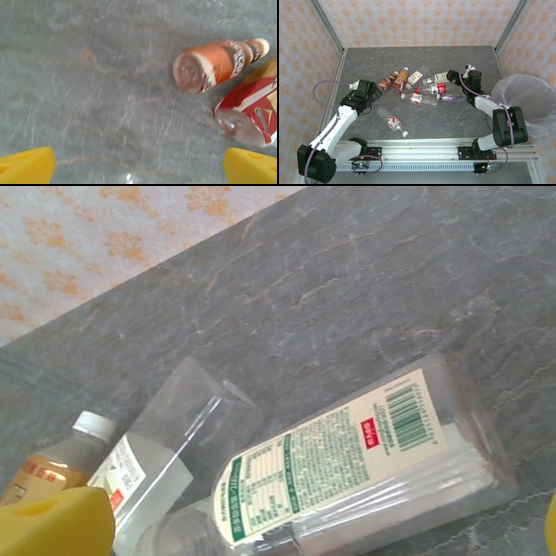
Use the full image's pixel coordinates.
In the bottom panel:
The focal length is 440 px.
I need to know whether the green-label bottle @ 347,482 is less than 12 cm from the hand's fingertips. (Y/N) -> Y
